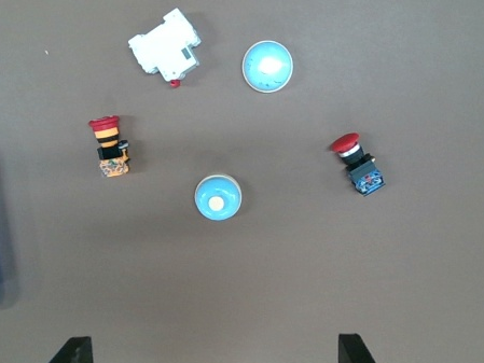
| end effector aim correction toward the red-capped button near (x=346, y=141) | 147 millimetres right, 80 millimetres up |
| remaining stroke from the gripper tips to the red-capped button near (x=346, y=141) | 379 millimetres |
